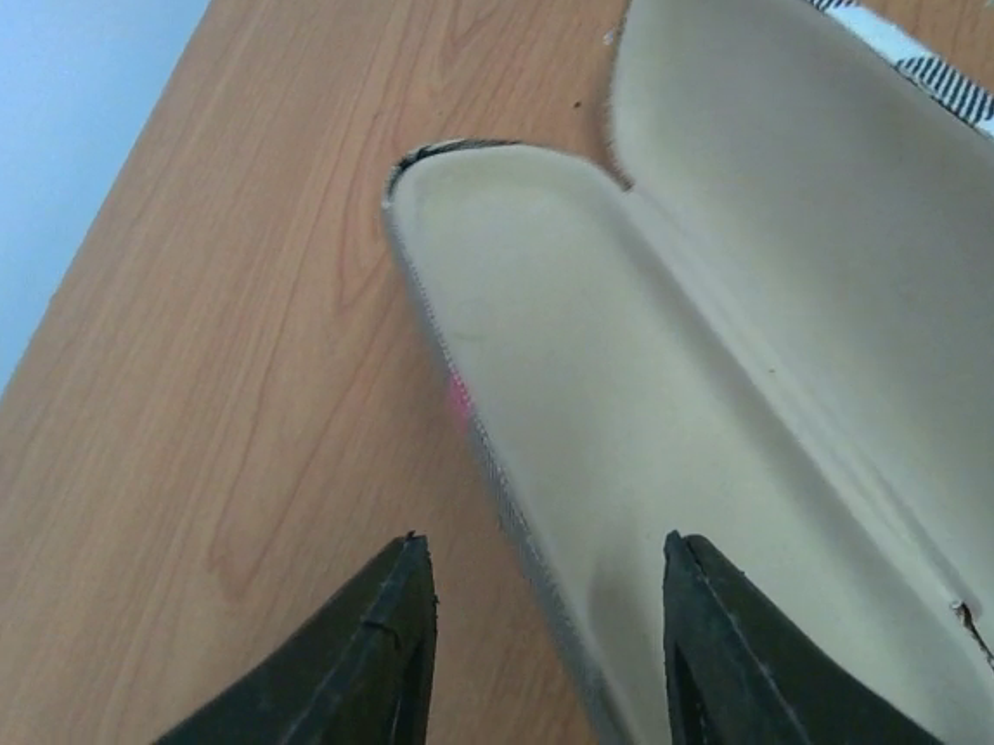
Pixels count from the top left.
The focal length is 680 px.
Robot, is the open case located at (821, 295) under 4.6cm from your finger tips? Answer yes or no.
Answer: No.
